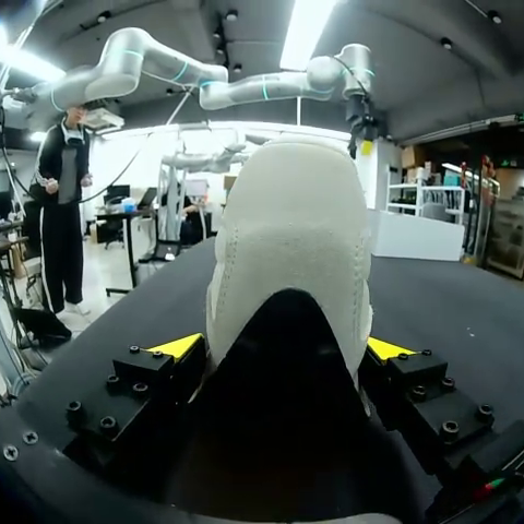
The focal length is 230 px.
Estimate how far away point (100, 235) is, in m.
3.506
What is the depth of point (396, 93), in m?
3.196
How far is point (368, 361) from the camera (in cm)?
8.9
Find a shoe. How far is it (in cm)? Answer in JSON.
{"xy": [300, 239], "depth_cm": 7.4}
